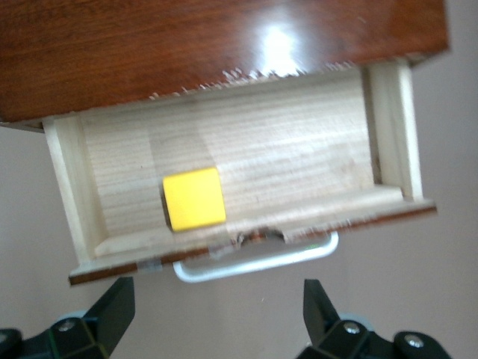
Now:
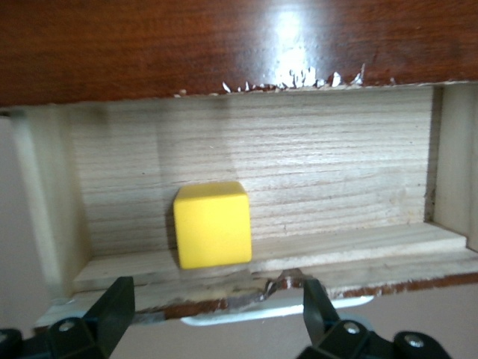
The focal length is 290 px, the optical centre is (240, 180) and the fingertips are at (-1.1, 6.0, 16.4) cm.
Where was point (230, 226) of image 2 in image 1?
[206, 194]
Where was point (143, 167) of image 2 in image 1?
[141, 162]
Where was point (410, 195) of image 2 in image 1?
[358, 163]
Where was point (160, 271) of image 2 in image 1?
[159, 236]
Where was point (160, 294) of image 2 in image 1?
[158, 249]
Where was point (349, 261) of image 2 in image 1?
[305, 215]
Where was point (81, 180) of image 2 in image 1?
[96, 176]
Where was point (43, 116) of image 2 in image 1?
[66, 128]
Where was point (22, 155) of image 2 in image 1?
[53, 154]
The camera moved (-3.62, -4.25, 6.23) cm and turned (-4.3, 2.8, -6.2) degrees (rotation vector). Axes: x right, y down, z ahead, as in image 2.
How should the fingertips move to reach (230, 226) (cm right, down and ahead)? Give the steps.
Match in image 1: (206, 194)
Lens distortion: small
With the camera's turn undone = (206, 194) rotated by (4.3, -2.8, 6.2) degrees = (191, 168)
Parallax in y = 168 - 226 = -58 px
Pixels from centre = 168 - 180 = -12 px
Depth = (focal length * move down - pixels from centre * move ahead) / parallax = (290 * (-4.25) - (-12) * 6.23) / (-58) = (-1232.5 - (-74.76)) / (-58) = -1157.74 / (-58) = 20.0 cm
Right of the camera = (x - centre x) * depth / focal length = (230 - 240) * 20.0 / 290 = -0.7 cm
Down from the camera = (y - centre y) * depth / focal length = (226 - 180) * 20.0 / 290 = 3.2 cm
From the fingertips = (right, down, depth) - fingertips = (-0.7, 3.2, 20.0) - (-1.1, 6.0, 16.4) = (0.4, -2.8, 3.6) cm
Between the fingers? no
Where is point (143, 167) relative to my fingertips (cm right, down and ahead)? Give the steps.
Match in image 1: (141, 162)
Lens distortion: small
With the camera's turn undone = (141, 162) rotated by (4.3, -2.8, 6.2) degrees = (128, 128)
Parallax in y = 128 - 167 = -39 px
Pixels from centre = 128 - 180 = -52 px
Depth = (focal length * move down - pixels from centre * move ahead) / parallax = (290 * (-4.25) - (-52) * 6.23) / (-39) = (-1232.5 - (-323.96)) / (-39) = -908.54 / (-39) = 23.3 cm
Right of the camera: about -7.9 cm
Down from the camera: about -1.1 cm
From the fingertips = (right, down, depth) - fingertips = (-7.9, -1.1, 23.3) - (-1.1, 6.0, 16.4) = (-6.8, -7.1, 6.9) cm
Between the fingers? no
